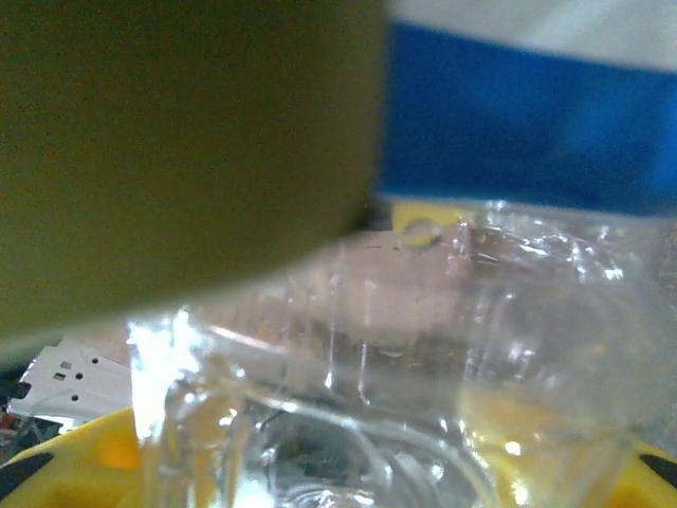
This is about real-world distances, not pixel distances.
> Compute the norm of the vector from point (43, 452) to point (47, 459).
around 0.2 cm
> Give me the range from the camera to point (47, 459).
around 6.2 cm
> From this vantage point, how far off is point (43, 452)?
around 6.3 cm
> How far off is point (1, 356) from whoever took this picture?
around 36.0 cm
